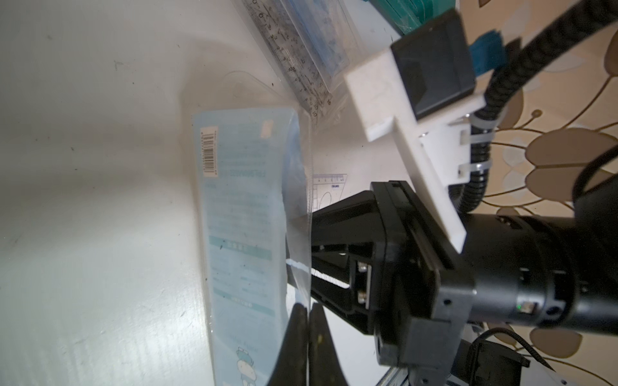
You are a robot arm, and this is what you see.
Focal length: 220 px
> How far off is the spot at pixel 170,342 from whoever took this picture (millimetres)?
Looks like 159 mm.
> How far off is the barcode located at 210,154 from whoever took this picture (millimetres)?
Looks like 145 mm.
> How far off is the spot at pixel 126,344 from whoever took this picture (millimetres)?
Looks like 143 mm.
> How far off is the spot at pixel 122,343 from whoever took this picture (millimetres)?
Looks like 142 mm.
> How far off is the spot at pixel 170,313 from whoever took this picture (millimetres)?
Looks like 159 mm.
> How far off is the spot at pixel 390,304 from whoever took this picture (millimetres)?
Looks like 123 mm.
